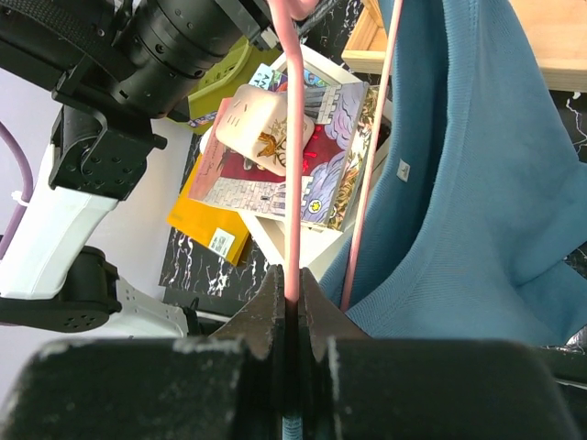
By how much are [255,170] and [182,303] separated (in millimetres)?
630

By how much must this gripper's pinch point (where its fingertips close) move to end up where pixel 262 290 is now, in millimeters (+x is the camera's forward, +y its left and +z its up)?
(-38, 9, -1)

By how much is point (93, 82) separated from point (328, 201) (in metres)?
0.187

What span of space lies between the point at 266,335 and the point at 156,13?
0.209m

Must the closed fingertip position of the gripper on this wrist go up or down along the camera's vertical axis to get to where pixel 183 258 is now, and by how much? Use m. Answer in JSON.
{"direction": "down", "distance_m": 0.071}

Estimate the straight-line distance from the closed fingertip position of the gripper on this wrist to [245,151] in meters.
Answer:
0.168

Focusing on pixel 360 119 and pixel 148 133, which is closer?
pixel 148 133

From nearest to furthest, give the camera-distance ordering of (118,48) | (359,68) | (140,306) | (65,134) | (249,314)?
(249,314), (118,48), (65,134), (140,306), (359,68)

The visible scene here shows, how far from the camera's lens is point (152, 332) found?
21.60 inches

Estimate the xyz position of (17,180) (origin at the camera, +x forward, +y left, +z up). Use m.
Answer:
(0.741, 0.583, 0.092)

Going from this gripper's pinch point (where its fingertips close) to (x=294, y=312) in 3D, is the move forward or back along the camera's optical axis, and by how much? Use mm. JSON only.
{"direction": "back", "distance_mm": 53}

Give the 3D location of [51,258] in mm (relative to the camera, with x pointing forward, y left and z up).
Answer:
(344, 238, -33)

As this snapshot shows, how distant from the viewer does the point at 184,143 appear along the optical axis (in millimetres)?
1056

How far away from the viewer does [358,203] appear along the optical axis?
0.982 feet

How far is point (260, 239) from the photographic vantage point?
382 mm

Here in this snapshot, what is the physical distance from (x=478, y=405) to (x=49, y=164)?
1.108 ft

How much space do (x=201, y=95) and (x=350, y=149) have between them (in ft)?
1.893

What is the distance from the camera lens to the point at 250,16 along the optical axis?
0.628 ft

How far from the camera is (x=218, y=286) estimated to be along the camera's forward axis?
0.821m

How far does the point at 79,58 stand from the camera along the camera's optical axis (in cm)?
21.9

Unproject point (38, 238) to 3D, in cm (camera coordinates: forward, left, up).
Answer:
(32.2, 23.5, -1.3)

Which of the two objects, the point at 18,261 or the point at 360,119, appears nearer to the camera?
the point at 360,119

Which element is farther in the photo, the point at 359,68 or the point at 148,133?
the point at 359,68

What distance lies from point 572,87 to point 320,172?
16.52 inches

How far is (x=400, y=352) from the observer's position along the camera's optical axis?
3.3 cm

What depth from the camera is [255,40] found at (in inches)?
7.83

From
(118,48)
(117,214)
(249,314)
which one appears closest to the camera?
(249,314)
